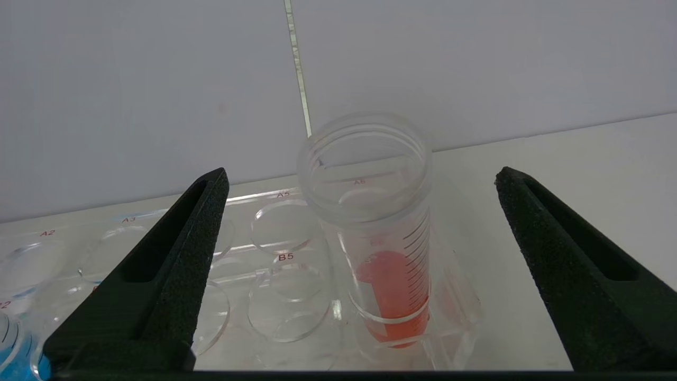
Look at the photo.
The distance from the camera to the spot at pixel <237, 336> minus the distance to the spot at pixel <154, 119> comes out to -52 millimeters.
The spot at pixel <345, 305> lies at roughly 204 millimeters from the camera.
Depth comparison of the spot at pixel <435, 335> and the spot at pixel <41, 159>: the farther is the spot at pixel <41, 159>.
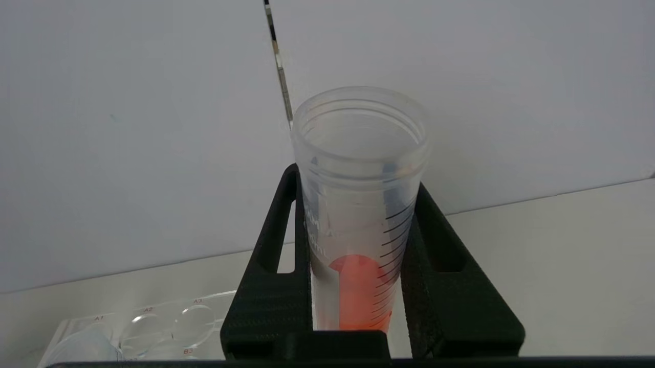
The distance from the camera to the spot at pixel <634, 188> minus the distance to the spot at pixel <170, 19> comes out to 167 millimeters.
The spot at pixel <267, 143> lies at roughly 297 millimeters from the camera.
